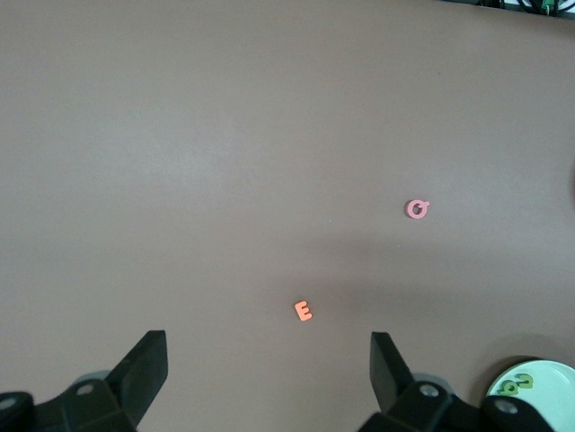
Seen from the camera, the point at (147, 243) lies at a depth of 592mm.
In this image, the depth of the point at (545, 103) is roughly 589mm.
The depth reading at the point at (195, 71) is 574mm.
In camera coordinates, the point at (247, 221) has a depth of 593mm.
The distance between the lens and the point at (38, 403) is 607mm.
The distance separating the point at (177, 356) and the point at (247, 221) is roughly 268mm.
